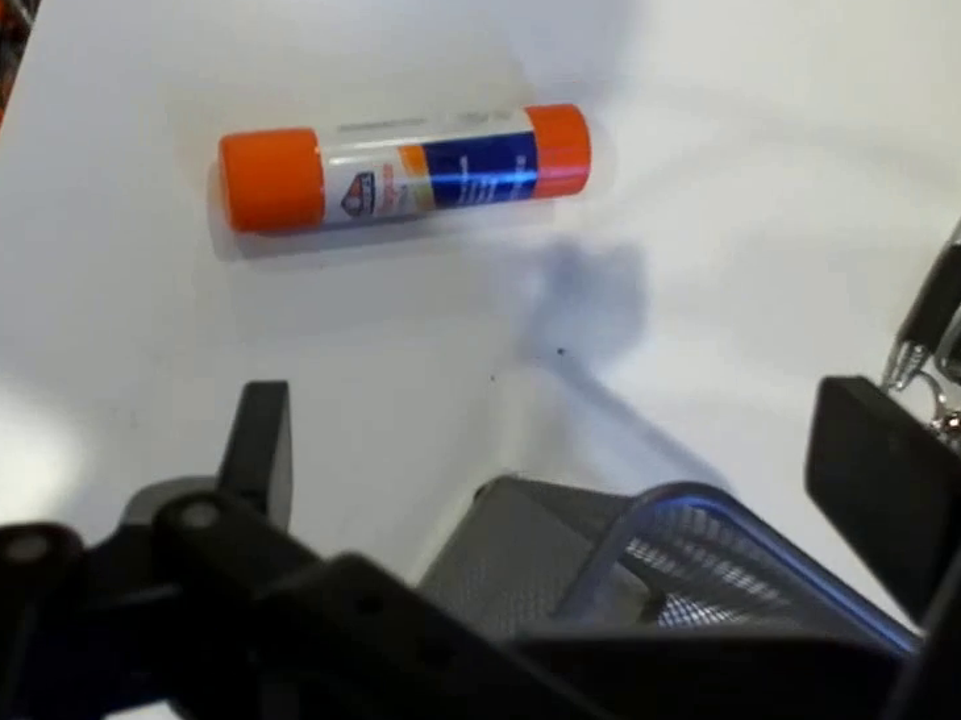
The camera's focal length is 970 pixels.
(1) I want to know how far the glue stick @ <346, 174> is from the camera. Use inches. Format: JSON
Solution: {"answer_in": 10.4}
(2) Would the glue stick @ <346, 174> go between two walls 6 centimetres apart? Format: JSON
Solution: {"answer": true}
